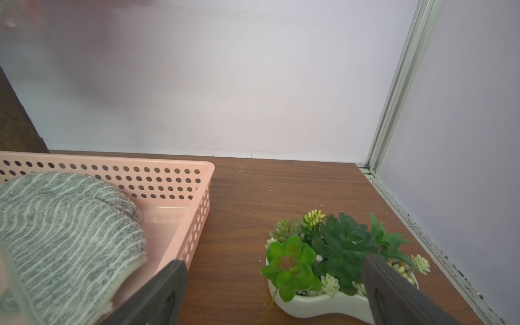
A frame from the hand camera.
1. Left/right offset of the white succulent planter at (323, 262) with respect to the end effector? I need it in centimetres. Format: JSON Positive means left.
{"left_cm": -5.8}
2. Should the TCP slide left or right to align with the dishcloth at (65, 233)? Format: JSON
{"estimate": "left"}
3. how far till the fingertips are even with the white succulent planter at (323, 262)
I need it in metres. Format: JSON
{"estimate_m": 0.059}
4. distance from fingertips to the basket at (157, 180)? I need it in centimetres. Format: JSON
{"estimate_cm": 25.4}
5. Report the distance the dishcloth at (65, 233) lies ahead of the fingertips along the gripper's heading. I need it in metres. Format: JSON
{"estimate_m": 0.100}
